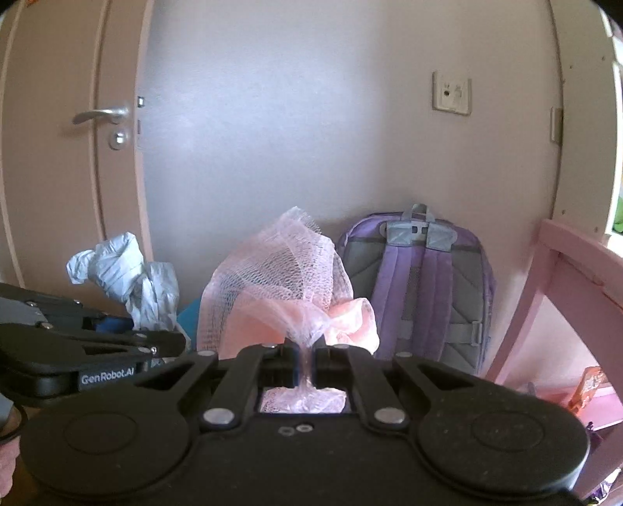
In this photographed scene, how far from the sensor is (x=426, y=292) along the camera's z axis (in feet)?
1.522

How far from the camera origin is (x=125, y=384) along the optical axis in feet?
0.199

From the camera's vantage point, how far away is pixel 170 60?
521 millimetres

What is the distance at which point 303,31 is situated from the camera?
0.451 m

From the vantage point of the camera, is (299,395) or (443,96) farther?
(443,96)

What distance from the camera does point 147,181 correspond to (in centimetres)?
65.7

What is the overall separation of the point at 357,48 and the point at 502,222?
0.459 meters

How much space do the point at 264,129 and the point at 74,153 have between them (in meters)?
0.493

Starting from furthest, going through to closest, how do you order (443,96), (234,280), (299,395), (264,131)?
(264,131) > (443,96) > (234,280) > (299,395)

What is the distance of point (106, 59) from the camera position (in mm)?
428

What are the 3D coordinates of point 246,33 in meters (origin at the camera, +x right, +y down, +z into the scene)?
(-0.123, -0.499, 0.472)

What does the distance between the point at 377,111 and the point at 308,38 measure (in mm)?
210

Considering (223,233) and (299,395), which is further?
(223,233)

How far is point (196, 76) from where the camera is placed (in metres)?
0.529

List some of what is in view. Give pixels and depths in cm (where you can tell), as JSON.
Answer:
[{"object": "purple backpack", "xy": [425, 288], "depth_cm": 46.8}, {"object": "wooden door", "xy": [58, 136]}, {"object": "pale wall", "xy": [292, 136], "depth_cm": 54.7}]

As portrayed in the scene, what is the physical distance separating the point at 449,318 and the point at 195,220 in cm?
58.8

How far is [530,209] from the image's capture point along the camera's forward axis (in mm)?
473

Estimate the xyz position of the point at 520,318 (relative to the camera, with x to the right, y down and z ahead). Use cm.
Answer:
(48.2, 11.9, 51.2)
